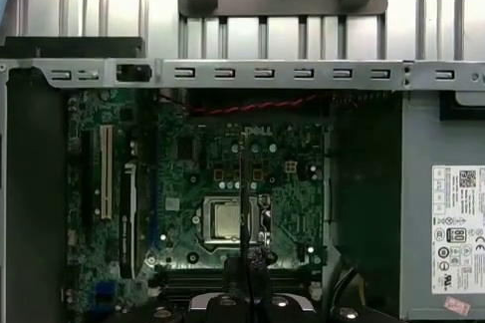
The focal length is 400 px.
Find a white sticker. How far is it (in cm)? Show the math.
Position in the image: (466, 190)
Edges: (466, 165), (466, 293)
Span in pixels = 293 - 165 = 128 px
Physical span ≈ 7.7 cm
Distance = focal length * physical span / span in pixels = 400 * 7.7 / 128 = 24.1 cm
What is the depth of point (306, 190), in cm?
37.8
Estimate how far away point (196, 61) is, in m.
0.219
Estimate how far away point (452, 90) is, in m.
0.223
